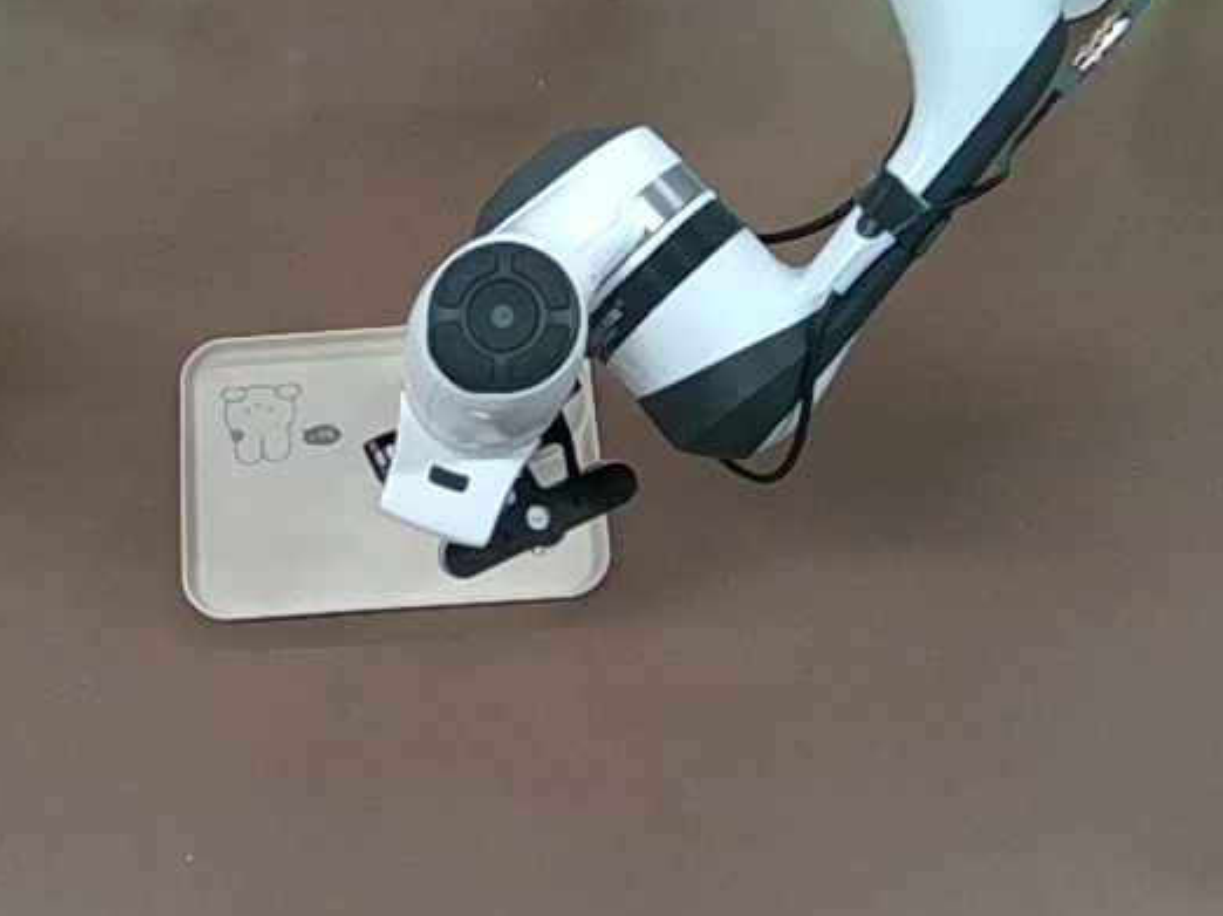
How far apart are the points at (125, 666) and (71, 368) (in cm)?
23.8
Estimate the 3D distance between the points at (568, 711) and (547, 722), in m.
0.02
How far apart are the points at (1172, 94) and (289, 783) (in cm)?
88.3
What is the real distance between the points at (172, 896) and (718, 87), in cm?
75.8
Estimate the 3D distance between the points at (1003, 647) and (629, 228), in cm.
54.3
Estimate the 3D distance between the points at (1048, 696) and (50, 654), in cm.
69.8
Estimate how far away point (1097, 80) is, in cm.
123.3
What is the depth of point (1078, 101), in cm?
123.2
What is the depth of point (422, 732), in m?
1.07
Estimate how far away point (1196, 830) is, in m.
1.04
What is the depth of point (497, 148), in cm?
123.1
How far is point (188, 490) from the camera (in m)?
1.13
